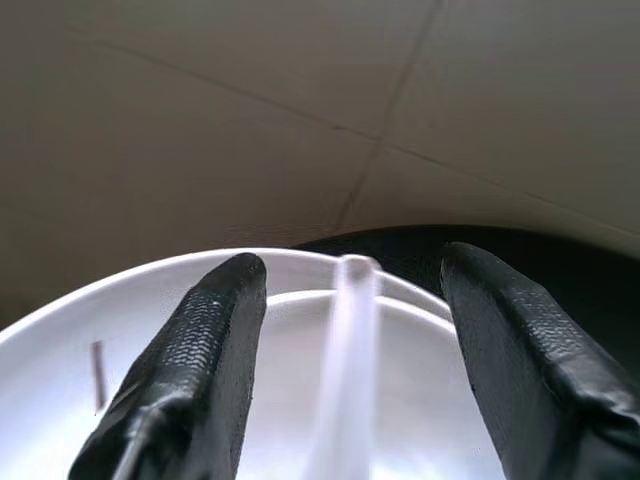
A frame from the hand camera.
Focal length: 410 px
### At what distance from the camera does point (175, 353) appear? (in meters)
0.062 meters

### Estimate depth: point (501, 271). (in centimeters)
8.0 centimeters

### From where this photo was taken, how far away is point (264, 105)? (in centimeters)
25.6 centimeters

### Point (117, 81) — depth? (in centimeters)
26.9 centimeters

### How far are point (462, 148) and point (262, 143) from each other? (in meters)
0.131 meters

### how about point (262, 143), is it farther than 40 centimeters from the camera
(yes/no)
No

